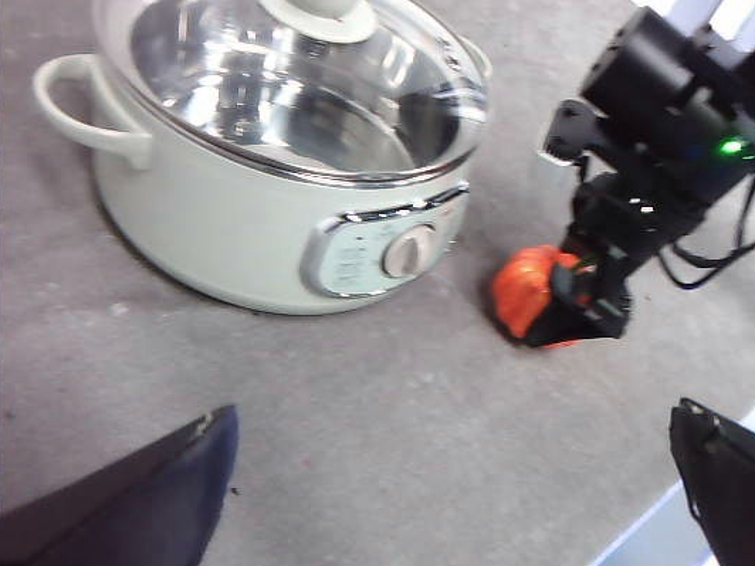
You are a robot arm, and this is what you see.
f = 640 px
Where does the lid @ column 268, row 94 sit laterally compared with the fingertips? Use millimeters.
left by 142 millimeters
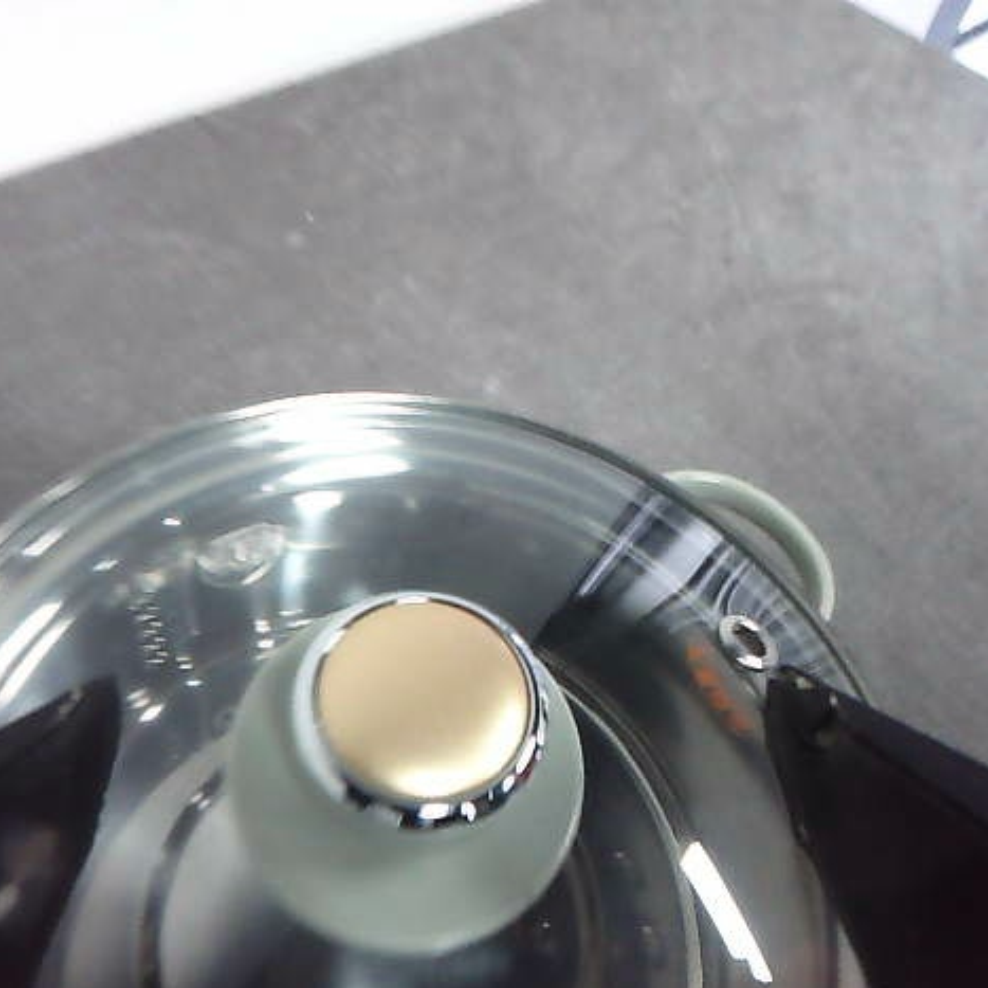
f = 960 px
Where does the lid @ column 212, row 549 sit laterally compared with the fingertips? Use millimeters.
left by 65 millimeters
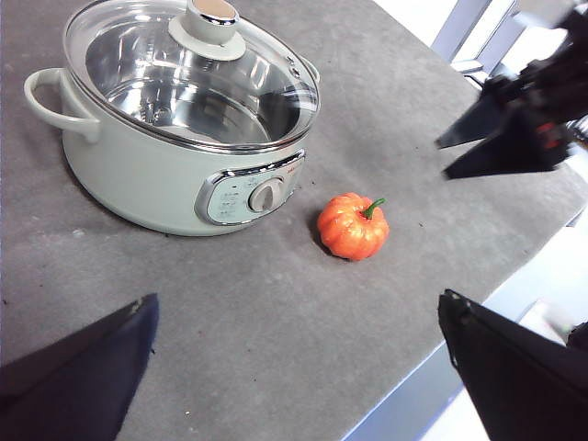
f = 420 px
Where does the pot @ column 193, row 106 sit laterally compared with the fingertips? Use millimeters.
left by 130 millimeters
